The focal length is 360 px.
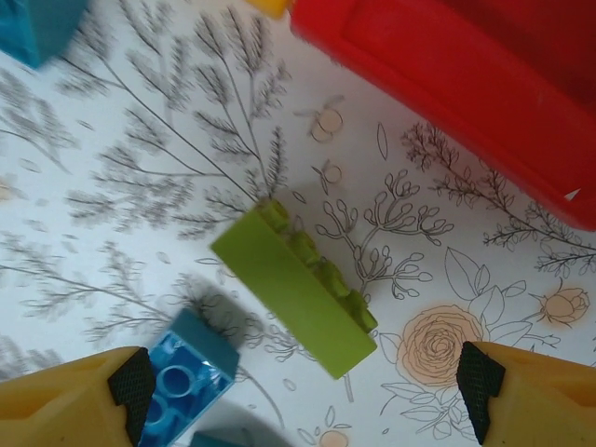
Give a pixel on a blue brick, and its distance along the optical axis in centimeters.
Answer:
(177, 382), 13.4 centimeters

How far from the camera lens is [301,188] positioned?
0.144m

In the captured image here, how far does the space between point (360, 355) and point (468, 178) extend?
0.267 ft

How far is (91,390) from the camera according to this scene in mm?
69

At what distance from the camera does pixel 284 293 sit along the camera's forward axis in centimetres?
11.8

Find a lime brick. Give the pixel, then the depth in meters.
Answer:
(293, 288), 0.118 meters

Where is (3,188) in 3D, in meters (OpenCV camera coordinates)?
(-0.116, -0.013, 0.140)

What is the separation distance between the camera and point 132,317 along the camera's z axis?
0.494 ft

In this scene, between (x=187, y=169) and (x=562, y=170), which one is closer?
(x=562, y=170)

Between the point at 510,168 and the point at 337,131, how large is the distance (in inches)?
2.40

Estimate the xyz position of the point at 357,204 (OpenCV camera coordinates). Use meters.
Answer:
(0.022, -0.008, 0.145)

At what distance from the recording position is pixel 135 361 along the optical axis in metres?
0.085

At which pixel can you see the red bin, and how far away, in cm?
(448, 85), 10.0 cm

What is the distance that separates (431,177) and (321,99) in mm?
53

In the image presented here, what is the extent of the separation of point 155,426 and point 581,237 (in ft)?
0.617

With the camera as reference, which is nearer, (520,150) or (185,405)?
(520,150)

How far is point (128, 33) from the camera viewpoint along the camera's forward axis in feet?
0.430

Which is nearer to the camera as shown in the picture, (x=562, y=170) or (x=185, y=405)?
(x=562, y=170)

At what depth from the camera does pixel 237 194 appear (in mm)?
143

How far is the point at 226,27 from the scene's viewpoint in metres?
0.132
